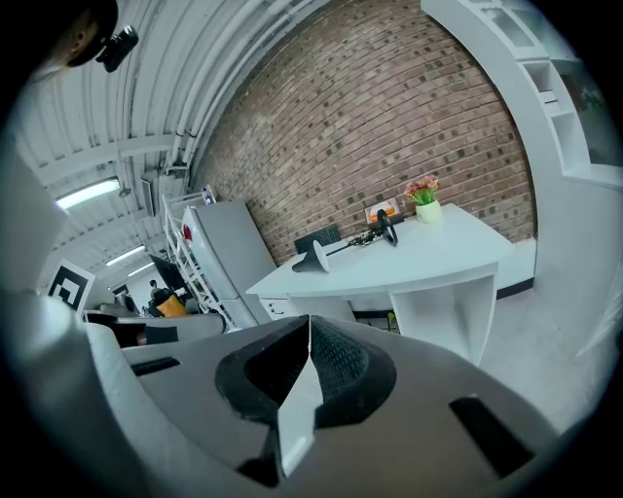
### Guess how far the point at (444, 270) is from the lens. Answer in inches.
Roughly 10.3 in from the viewpoint.

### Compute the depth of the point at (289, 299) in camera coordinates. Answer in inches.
Estimated at 28.4 in.

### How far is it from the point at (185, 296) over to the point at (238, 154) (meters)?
About 2.662 m.

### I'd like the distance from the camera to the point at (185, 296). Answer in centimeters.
218.6 cm from the camera.

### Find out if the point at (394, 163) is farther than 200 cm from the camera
No

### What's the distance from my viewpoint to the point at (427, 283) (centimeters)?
Somewhere near 30.3 cm.

